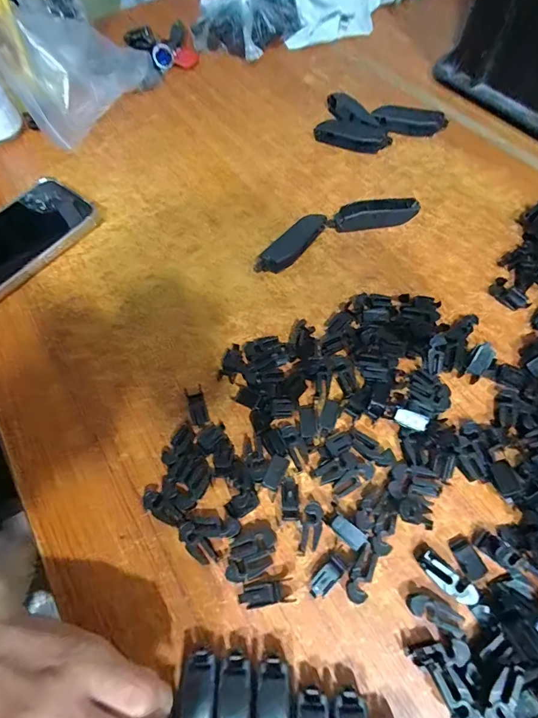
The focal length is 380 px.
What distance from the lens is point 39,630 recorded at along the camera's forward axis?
0.551ft

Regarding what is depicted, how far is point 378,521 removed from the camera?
0.712 ft

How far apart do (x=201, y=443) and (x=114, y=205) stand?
24.8 cm

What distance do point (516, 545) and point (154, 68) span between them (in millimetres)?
592

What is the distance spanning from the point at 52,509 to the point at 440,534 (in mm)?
235

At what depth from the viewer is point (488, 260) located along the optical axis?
312 millimetres

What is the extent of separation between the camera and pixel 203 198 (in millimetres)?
361

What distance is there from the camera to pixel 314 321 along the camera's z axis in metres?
0.29

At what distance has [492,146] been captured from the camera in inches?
15.13

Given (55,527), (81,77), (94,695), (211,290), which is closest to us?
(94,695)

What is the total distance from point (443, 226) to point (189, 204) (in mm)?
231

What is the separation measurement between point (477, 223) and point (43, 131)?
445 millimetres

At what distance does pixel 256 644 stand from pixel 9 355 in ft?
0.87

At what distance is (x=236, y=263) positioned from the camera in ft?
1.07

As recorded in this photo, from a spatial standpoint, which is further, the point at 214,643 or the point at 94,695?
the point at 214,643

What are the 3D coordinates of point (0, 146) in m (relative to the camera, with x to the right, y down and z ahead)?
(-0.281, -0.223, 0.402)

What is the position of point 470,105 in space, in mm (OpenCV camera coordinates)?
(219, -276, 414)

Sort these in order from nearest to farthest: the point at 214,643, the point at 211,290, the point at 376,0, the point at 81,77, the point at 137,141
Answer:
the point at 214,643 → the point at 211,290 → the point at 137,141 → the point at 81,77 → the point at 376,0

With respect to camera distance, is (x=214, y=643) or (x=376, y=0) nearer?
(x=214, y=643)

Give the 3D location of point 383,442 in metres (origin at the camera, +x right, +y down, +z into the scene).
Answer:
(0.074, 0.054, 0.249)

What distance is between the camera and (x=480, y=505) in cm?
22.8

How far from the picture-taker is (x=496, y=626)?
194mm
